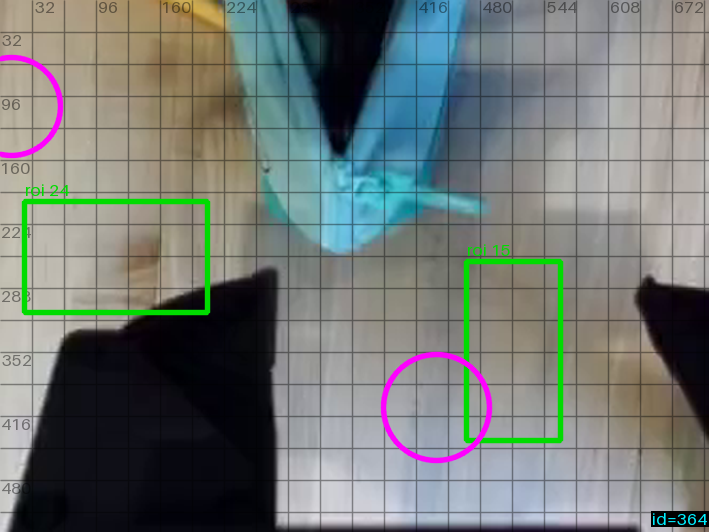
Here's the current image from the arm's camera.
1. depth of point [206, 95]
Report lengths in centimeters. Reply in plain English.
The depth of point [206, 95] is 38.7 centimeters.
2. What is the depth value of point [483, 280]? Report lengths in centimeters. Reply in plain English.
Measured from the camera, point [483, 280] is 39.5 centimeters away.
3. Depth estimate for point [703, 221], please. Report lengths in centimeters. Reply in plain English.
Point [703, 221] appears at a camera distance of 38.9 centimeters.
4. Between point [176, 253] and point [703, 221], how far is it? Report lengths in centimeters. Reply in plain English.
The direct distance between point [703, 221] and point [176, 253] works out to 25.9 centimeters.
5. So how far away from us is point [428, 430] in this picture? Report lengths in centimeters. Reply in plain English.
Point [428, 430] sits 40.5 centimeters from the camera.
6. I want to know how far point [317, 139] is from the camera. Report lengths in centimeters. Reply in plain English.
The depth of point [317, 139] is 29.9 centimeters.
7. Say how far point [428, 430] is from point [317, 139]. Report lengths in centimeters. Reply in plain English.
The Euclidean distance from point [428, 430] to point [317, 139] measures 17.7 centimeters.
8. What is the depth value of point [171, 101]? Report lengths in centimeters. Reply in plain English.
The distance between the lens and point [171, 101] is 38.8 centimeters.
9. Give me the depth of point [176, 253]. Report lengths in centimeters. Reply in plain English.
Point [176, 253] lies at roughly 39.7 centimeters from the camera.
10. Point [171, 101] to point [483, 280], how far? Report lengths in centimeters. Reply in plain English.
The Euclidean distance from point [171, 101] to point [483, 280] measures 18.1 centimeters.
